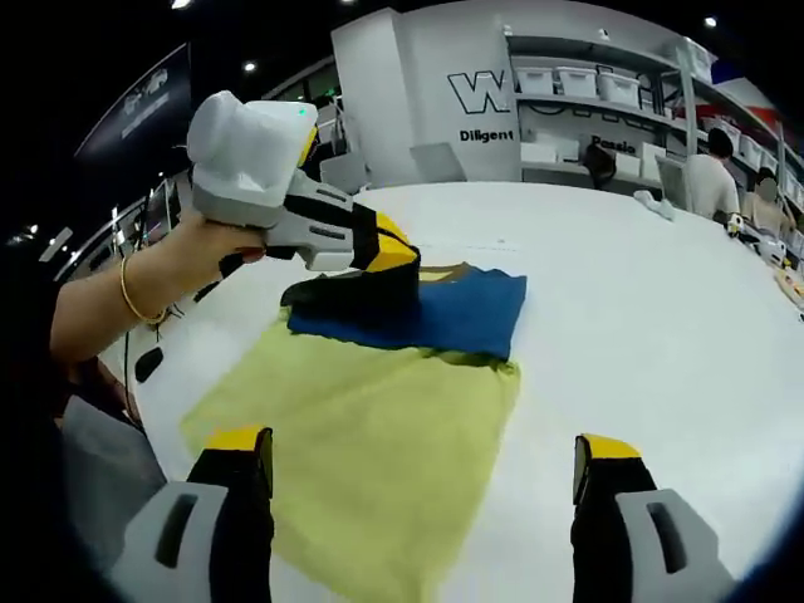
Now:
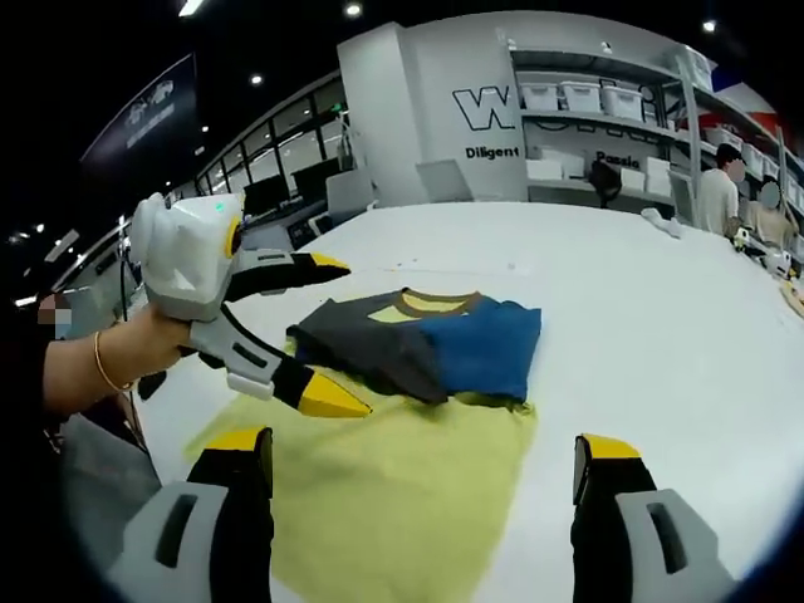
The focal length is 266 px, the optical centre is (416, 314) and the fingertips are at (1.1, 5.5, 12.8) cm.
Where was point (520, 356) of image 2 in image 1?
[504, 319]
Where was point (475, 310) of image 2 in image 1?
[462, 279]
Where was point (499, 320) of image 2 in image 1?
[485, 287]
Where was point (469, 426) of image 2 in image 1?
[453, 383]
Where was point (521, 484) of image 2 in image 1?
[504, 439]
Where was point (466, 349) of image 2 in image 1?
[452, 313]
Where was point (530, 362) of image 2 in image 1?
[514, 325]
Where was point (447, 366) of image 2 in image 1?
[434, 327]
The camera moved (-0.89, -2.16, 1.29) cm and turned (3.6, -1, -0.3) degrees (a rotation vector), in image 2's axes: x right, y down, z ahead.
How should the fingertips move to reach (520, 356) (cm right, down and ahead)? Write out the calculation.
In image 1: (504, 319)
Lens distortion: too large to triangulate
Estimated depth ~ 25.7 cm
Right of the camera ~ 10.7 cm
Down from the camera ~ 4.3 cm
From the fingertips = (right, down, depth) - fingertips = (10.7, 4.3, 25.7) - (1.1, 5.5, 12.8) = (9.6, -1.2, 12.9) cm
If I closed now, would that point be between the fingertips? no
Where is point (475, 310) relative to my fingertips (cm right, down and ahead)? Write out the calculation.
In image 1: (462, 279)
Lens distortion: too large to triangulate
Estimated depth ~ 35.9 cm
Right of the camera = (x - centre x) * depth / focal length = (475 - 416) * 35.9 / 266 = 8.0 cm
Down from the camera = (y - centre y) * depth / focal length = (310 - 314) * 35.9 / 266 = -0.5 cm
From the fingertips = (right, down, depth) - fingertips = (8.0, -0.5, 35.9) - (1.1, 5.5, 12.8) = (6.9, -6.0, 23.1) cm
If I closed now, would that point be between the fingertips? no
